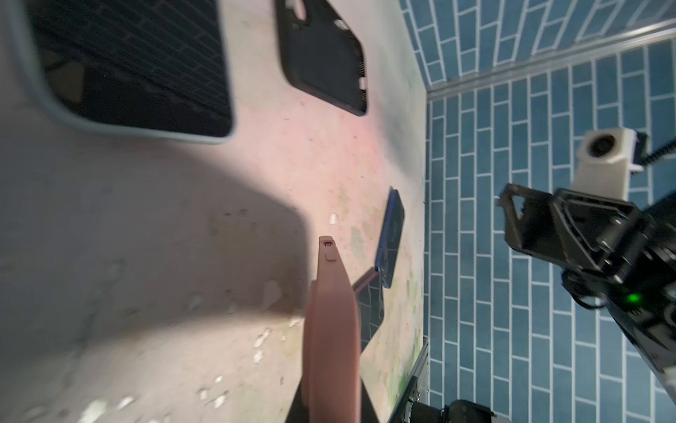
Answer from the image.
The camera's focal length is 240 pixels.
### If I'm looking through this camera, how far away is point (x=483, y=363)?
67.4 centimeters

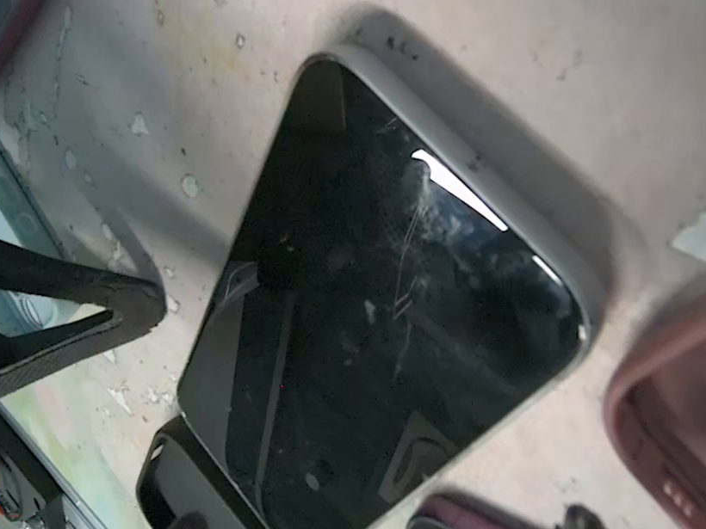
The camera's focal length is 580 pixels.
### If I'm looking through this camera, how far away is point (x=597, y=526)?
8.9 centimeters

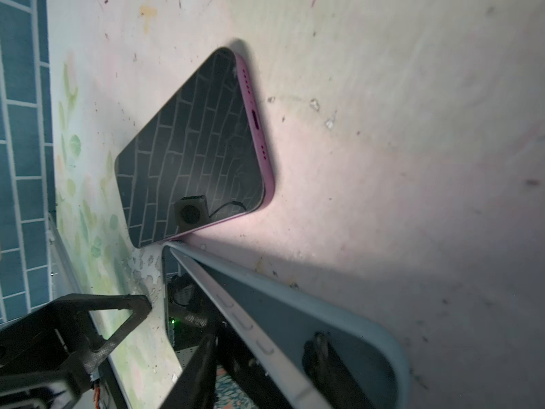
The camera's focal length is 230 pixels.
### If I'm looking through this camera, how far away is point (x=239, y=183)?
10.6 centimeters

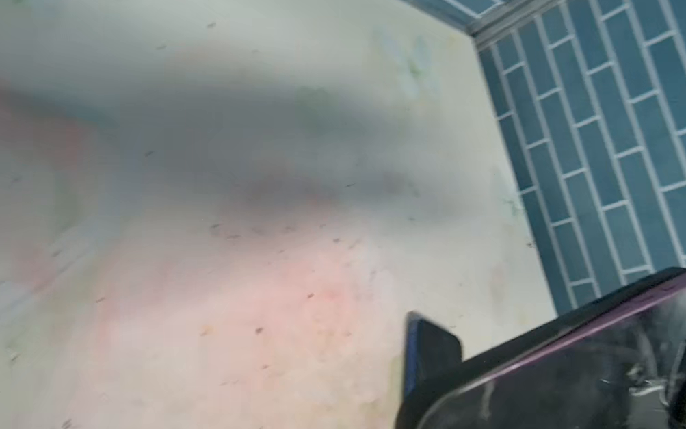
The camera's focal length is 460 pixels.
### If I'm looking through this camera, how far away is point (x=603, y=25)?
62.3 centimeters

